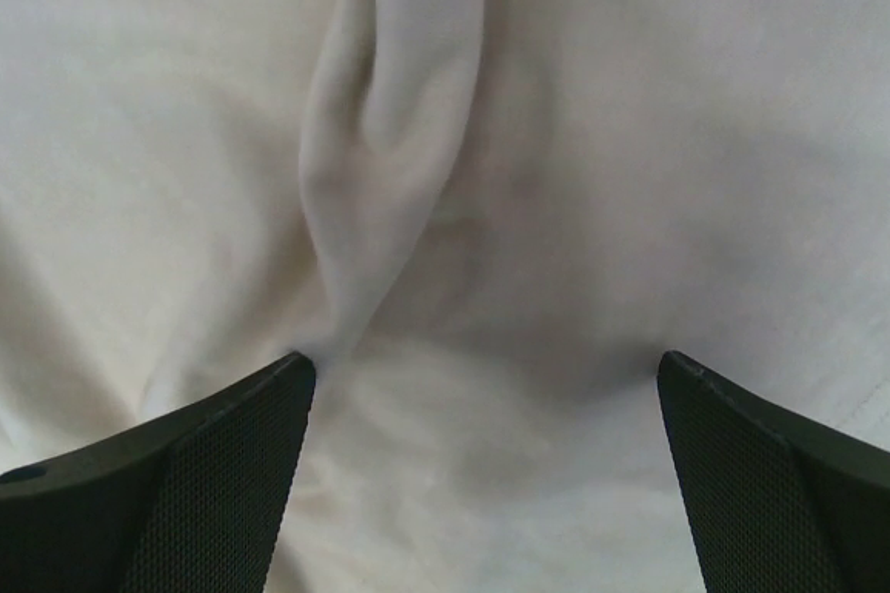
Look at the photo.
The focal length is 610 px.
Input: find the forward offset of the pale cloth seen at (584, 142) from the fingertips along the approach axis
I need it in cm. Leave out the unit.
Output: 2.7
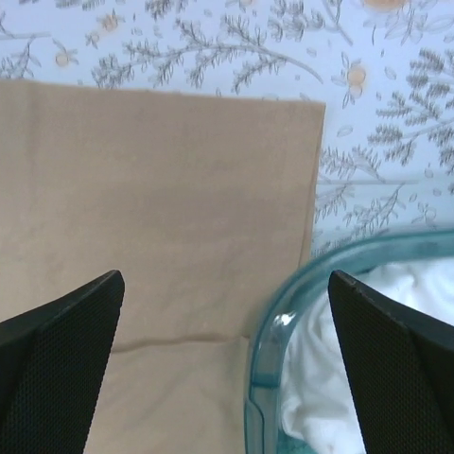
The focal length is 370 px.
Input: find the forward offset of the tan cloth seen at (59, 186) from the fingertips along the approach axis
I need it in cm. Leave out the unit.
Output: 11.4
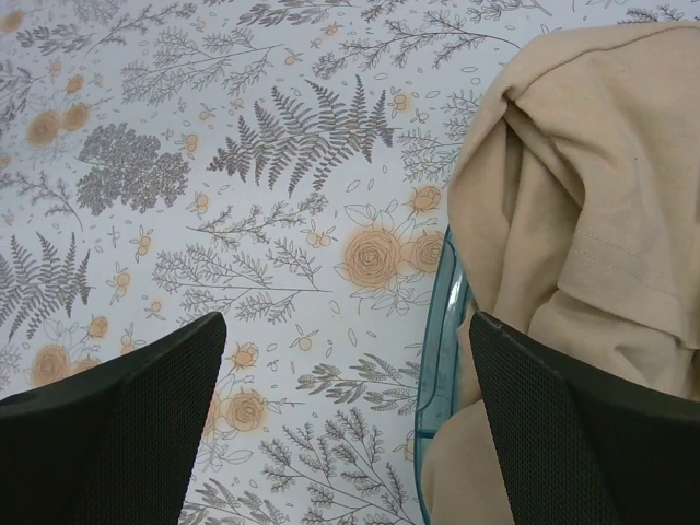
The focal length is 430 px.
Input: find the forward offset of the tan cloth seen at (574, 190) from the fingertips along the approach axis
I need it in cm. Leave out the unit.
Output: 5.4
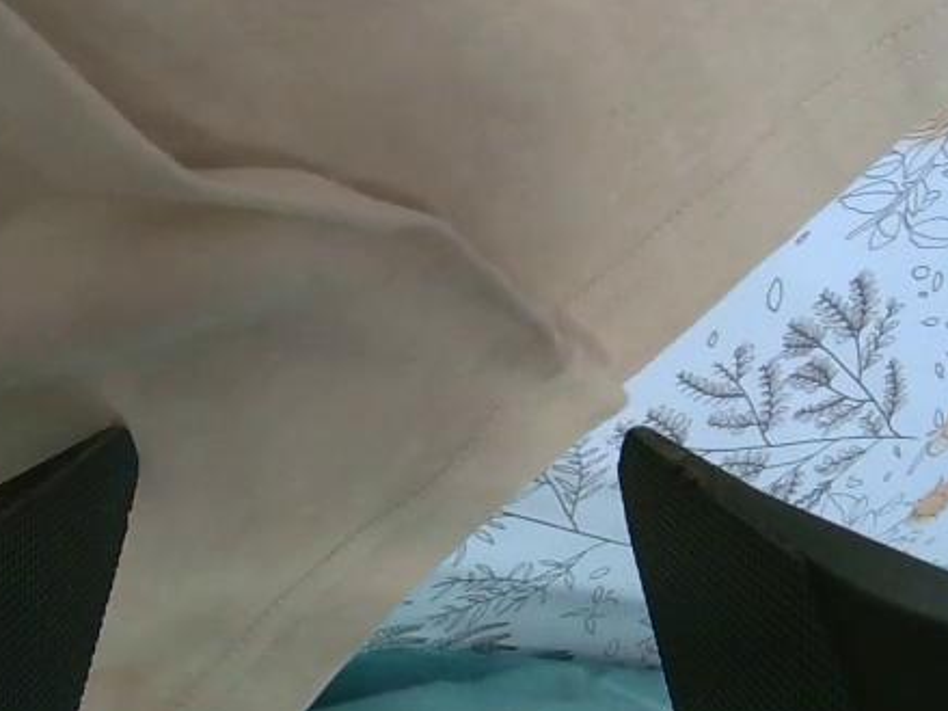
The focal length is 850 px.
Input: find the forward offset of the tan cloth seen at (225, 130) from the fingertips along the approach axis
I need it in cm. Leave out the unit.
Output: 2.5
